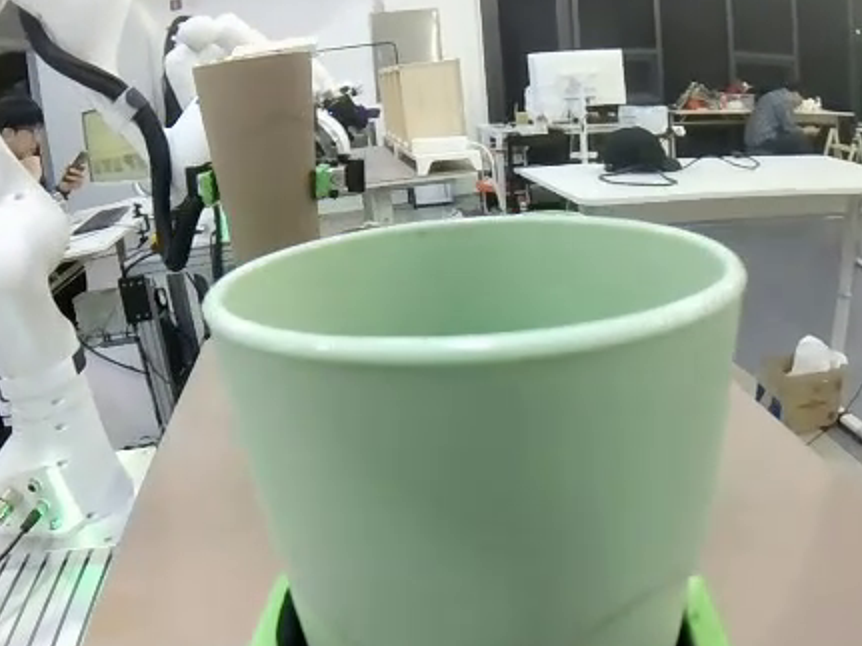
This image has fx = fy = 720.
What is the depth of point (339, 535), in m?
0.078
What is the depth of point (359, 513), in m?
0.075
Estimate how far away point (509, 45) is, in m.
5.724
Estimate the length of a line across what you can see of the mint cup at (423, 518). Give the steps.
Physical span ≈ 5.6 cm
Edge pixels: (267, 516), (705, 524)
Span in the image = √((705 - 267)² + (524 - 516)²) = 438 px
